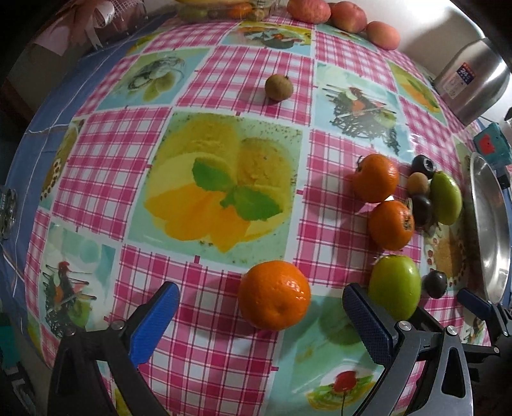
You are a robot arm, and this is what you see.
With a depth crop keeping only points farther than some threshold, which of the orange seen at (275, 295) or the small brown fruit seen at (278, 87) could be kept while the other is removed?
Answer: The small brown fruit
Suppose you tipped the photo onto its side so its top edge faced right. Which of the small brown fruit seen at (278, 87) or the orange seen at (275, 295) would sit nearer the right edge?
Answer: The small brown fruit
